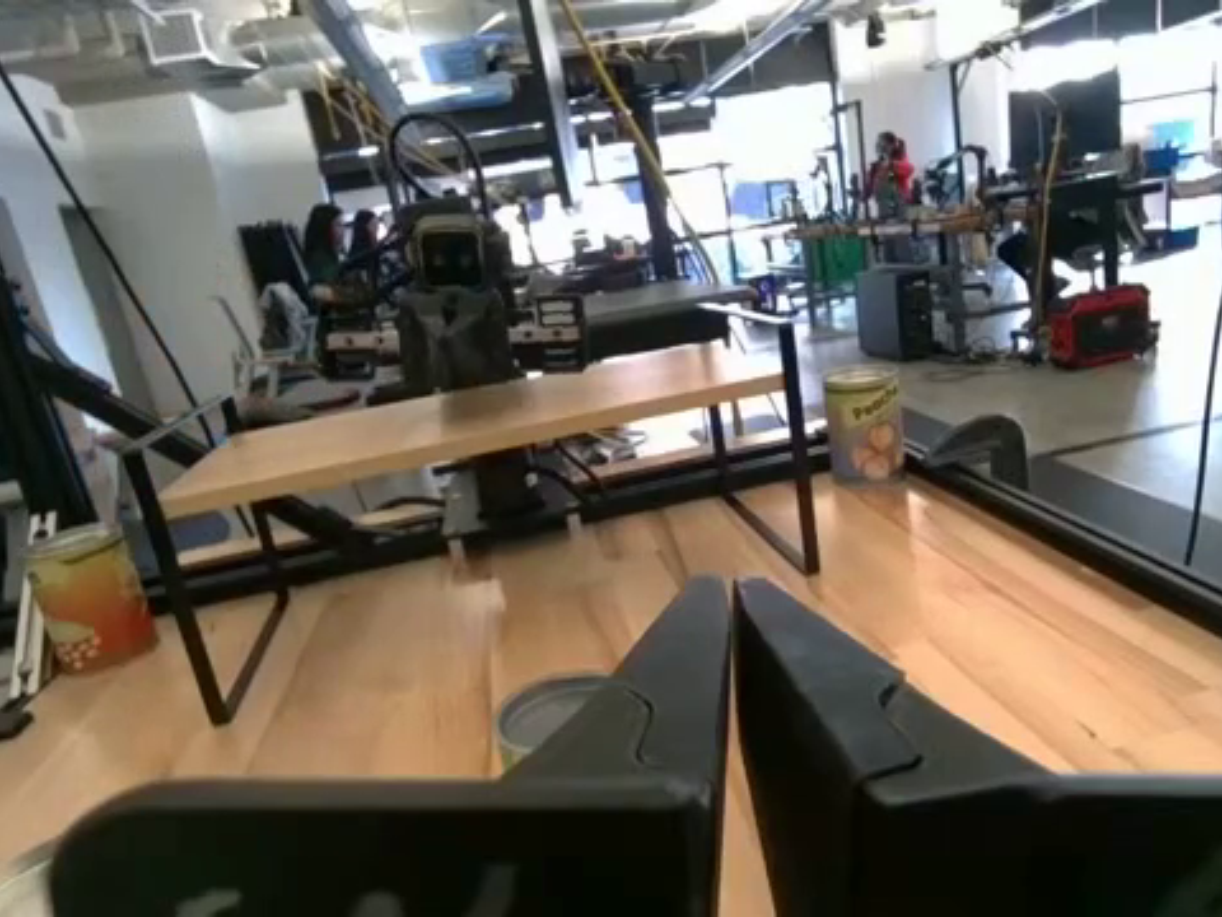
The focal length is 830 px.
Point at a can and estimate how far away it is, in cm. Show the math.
Location: (80, 564)
Opposite edges: (67, 530), (111, 663)
Apparent span = √((111 - 67)² + (663 - 530)²) = 140 px
Real span ≈ 10.5 cm
Distance from the camera = focal length · real span / apparent span = 830 · 10.5 / 140 = 62.2 cm
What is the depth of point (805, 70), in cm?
479.6
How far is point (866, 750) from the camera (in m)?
0.062
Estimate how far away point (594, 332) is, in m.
1.151
